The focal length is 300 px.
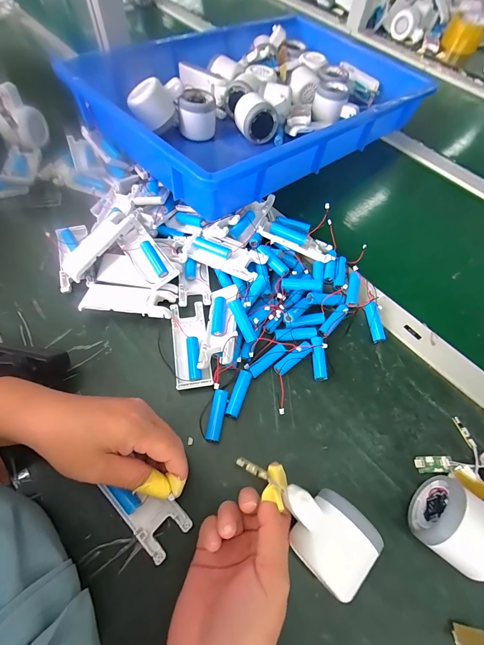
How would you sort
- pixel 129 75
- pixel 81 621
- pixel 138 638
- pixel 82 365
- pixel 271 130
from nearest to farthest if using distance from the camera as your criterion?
pixel 81 621
pixel 138 638
pixel 82 365
pixel 271 130
pixel 129 75

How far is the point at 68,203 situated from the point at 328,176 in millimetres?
408

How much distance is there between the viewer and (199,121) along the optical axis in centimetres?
45.2

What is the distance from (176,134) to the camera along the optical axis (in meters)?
0.496

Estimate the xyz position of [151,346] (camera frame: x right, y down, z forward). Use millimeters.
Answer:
(-105, 29, 351)

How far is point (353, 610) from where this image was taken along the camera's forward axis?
0.812ft

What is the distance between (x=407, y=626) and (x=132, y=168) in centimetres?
59.4

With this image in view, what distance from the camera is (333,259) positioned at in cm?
40.1

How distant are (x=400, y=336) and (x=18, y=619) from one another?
0.416 metres

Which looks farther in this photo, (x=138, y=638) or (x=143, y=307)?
(x=143, y=307)

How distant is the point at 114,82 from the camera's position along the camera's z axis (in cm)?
53.0

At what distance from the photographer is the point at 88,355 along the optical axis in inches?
13.33

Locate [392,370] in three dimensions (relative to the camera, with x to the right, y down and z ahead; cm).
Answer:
(17.7, 5.6, 35.4)

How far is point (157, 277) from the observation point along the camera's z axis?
369 mm

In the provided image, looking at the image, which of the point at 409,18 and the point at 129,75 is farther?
the point at 409,18

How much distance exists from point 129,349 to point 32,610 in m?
0.218

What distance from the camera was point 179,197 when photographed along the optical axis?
1.281ft

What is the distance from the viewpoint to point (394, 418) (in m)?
0.329

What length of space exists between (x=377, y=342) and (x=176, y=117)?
17.86 inches

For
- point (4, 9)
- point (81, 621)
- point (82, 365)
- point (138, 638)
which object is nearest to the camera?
point (81, 621)

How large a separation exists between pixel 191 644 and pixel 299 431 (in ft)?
0.592

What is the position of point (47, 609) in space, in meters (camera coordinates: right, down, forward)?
(-0.127, 0.187, 0.196)

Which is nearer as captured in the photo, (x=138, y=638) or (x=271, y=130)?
(x=138, y=638)
